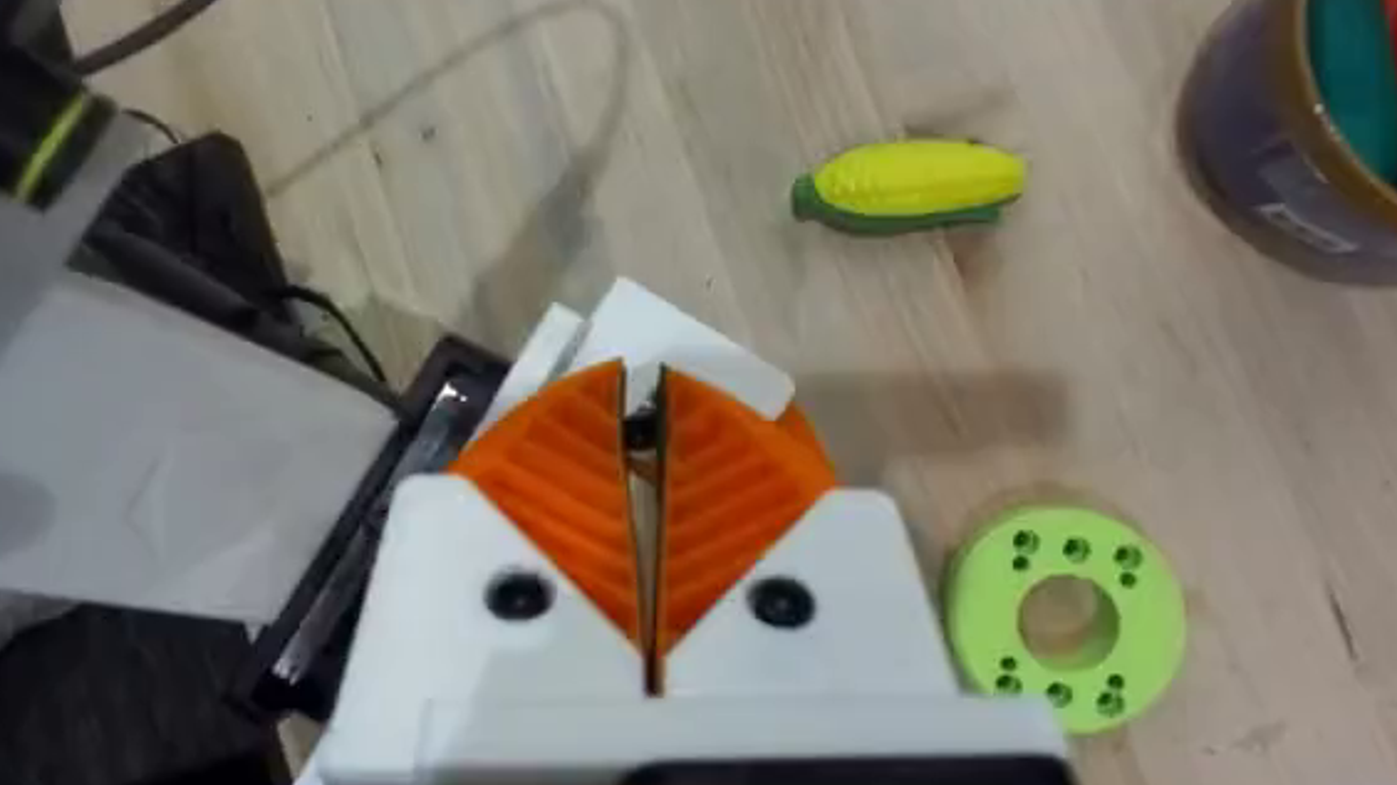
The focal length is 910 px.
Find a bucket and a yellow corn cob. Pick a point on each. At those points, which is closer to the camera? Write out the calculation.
Bucket: pixel (1284, 125), depth ≈ 28.6 cm
Yellow corn cob: pixel (915, 179), depth ≈ 34.8 cm
Comparison: 28.6 < 34.8
Answer: bucket
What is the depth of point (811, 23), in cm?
38.9
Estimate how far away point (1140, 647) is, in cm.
34.8
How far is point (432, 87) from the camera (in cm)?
41.5
